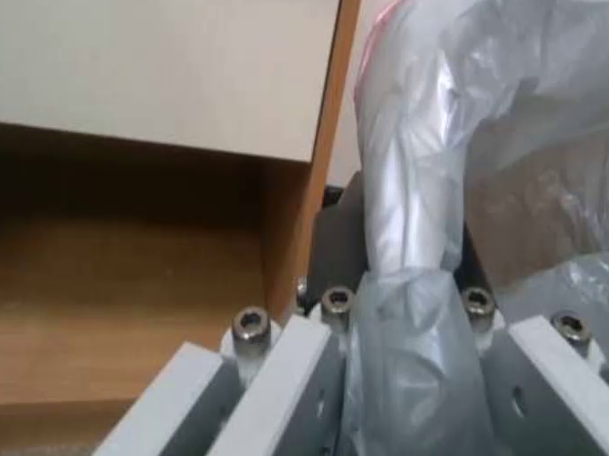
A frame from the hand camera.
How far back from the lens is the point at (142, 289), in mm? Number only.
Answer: 490
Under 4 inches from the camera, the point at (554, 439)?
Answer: Yes.
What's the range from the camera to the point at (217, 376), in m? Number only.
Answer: 0.085
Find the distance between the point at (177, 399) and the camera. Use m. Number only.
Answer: 0.079
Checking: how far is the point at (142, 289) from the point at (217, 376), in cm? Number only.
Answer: 43.7
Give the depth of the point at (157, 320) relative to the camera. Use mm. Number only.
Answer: 471
